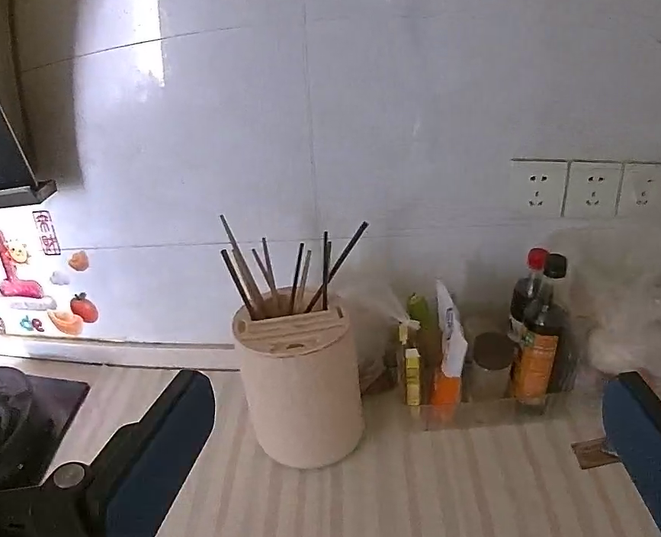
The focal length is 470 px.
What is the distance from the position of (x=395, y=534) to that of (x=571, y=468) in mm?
233

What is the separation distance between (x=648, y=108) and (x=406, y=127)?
32.7 cm

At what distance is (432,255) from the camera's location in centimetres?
61.6

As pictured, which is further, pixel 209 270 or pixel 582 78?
pixel 209 270

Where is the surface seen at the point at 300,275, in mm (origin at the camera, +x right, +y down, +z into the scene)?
(-42, 10, 646)

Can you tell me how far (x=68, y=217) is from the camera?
24.83 inches

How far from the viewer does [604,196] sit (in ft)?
1.80

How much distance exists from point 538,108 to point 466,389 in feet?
1.19

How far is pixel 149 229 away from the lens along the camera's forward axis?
0.63 m

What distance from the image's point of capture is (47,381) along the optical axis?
699 millimetres

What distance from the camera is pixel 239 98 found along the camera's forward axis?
1.748 ft

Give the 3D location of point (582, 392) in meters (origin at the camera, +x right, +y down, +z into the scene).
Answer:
(0.329, 0.172, 0.548)

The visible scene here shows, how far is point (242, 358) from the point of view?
49.3 cm

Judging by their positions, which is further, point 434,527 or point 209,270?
point 209,270

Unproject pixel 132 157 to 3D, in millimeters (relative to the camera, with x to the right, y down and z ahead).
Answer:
(-270, -141, 579)

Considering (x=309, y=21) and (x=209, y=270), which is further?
(x=209, y=270)

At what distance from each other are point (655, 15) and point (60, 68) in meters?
0.78

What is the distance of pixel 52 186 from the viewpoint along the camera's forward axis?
568 millimetres

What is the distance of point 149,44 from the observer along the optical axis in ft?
1.65

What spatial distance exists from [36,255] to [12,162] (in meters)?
0.22

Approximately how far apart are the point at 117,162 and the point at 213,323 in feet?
0.90
